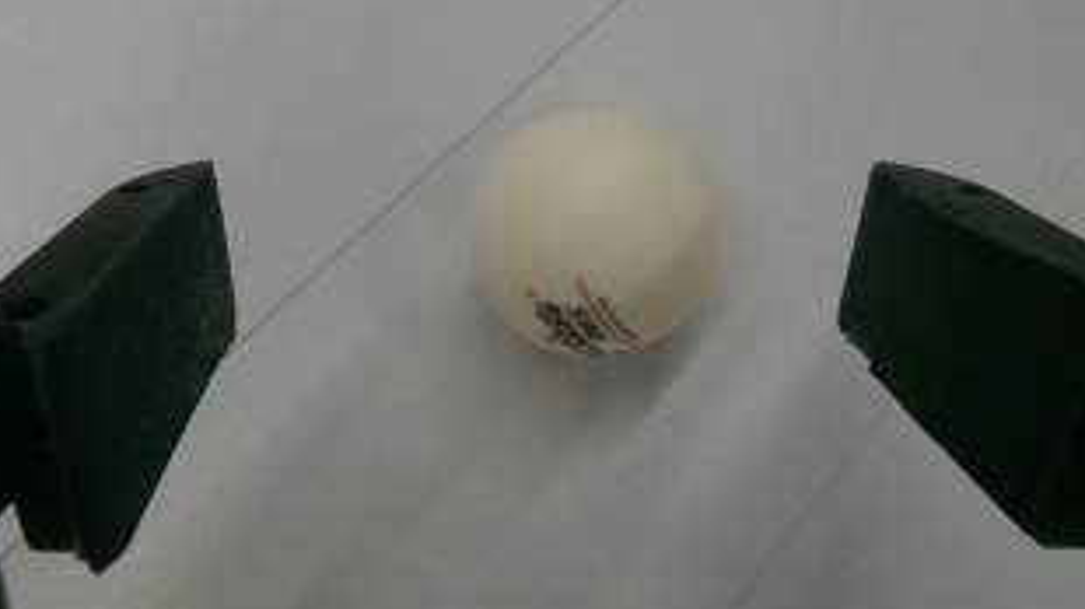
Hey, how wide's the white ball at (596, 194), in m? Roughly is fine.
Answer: Roughly 0.04 m.
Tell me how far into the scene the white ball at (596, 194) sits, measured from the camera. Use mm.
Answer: Approximately 105 mm.
